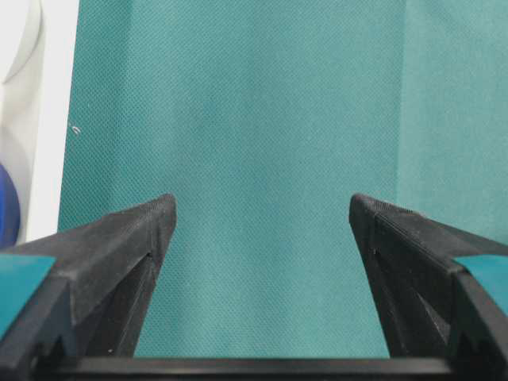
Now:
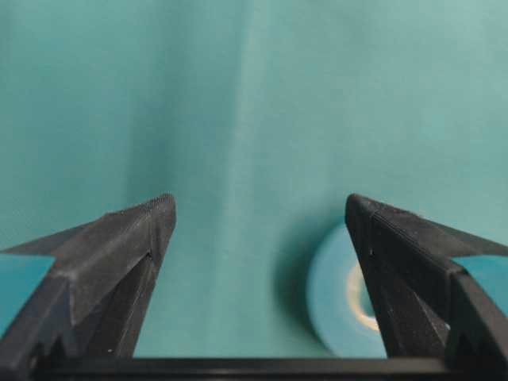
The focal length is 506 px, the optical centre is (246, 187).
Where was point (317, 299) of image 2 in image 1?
hidden
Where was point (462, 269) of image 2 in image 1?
on the gripper
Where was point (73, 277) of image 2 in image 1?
on the gripper
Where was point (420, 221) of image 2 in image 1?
on the gripper
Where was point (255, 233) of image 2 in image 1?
hidden
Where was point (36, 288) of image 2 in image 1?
on the gripper
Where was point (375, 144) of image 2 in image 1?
out of view
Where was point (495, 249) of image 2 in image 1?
on the gripper
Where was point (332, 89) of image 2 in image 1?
[492, 123]
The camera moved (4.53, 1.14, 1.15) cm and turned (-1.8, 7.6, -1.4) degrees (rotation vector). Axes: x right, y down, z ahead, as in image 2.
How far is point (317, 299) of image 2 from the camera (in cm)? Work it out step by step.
Match in image 1: hidden, so can't triangulate
Depth ~ 23.7 cm
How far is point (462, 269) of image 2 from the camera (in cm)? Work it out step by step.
Match in image 1: it moves with the camera, so can't triangulate
Depth ~ 9.6 cm
